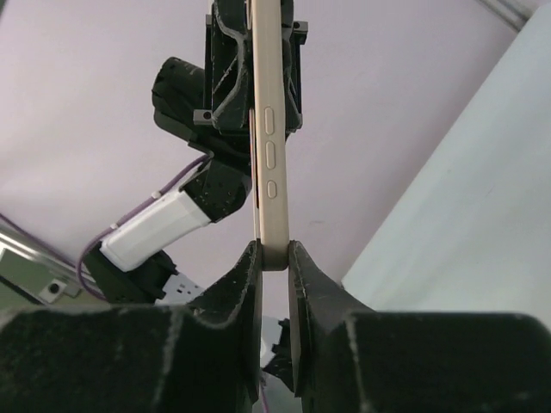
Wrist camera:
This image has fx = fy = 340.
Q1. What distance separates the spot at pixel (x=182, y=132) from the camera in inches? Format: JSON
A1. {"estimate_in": 13.7}

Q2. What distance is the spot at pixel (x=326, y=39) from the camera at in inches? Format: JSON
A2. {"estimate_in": 28.1}

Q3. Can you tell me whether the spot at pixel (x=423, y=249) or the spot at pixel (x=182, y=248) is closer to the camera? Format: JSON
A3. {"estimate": "spot at pixel (x=423, y=249)"}

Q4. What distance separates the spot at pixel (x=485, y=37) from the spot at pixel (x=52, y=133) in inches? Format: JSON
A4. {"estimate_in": 38.4}

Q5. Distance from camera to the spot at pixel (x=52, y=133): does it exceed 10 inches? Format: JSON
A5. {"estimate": true}

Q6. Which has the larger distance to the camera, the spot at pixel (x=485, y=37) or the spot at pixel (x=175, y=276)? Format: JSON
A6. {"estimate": "spot at pixel (x=485, y=37)"}

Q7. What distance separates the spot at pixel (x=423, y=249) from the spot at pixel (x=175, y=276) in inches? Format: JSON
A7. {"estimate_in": 16.1}

